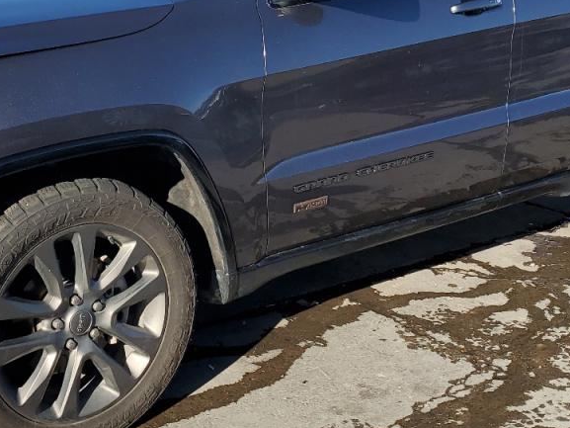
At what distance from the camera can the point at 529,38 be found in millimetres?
3969

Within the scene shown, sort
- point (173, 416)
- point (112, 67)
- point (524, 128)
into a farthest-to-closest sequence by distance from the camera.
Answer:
point (524, 128), point (173, 416), point (112, 67)

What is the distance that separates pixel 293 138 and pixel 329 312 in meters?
1.18

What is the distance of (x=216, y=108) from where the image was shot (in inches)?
120

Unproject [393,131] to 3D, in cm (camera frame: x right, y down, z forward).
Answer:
(38, -29, 356)

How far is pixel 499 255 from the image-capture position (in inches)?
196

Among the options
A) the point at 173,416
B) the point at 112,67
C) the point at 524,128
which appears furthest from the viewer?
the point at 524,128

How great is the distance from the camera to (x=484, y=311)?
4.30 m

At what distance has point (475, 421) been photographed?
3.43m

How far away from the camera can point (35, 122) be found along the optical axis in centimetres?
269

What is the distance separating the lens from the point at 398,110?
3.55 m

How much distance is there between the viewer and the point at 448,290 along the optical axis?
178 inches

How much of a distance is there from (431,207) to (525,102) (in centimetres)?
60

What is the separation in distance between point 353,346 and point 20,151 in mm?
1734

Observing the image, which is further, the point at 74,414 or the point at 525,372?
the point at 525,372

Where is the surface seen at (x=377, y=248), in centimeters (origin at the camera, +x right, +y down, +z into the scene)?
(45, 17, 497)

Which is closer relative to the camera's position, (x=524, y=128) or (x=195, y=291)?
(x=195, y=291)

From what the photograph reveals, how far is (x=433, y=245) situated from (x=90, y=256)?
250 cm

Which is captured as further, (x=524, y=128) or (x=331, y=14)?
(x=524, y=128)

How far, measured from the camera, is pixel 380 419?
3.41 metres

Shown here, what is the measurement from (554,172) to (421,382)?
1.23 m

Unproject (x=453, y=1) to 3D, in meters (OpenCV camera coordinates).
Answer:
(0.62, -0.79, 3.69)

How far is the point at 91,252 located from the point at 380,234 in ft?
3.99
